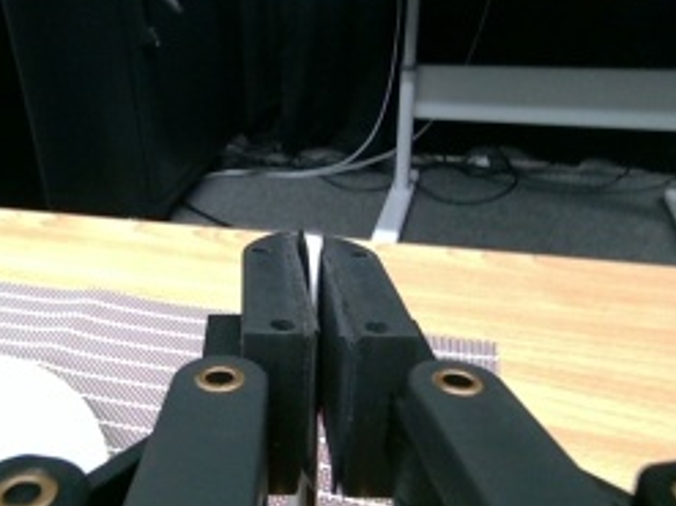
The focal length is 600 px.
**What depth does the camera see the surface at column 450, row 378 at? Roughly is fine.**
7 centimeters.

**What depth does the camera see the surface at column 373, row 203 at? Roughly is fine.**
175 centimeters.

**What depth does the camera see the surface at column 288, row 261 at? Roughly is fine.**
10 centimeters.

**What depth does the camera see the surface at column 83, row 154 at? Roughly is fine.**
145 centimeters.

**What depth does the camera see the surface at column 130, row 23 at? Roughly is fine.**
130 centimeters.

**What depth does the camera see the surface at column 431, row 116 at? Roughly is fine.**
166 centimeters.

